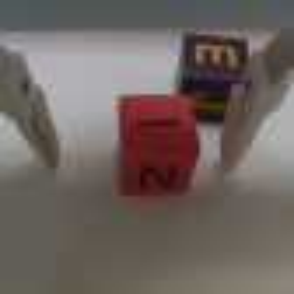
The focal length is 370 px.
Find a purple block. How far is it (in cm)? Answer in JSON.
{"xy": [208, 68], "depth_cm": 19.1}
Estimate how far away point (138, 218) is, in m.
0.18
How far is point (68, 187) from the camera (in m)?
0.18
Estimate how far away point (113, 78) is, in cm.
22.5
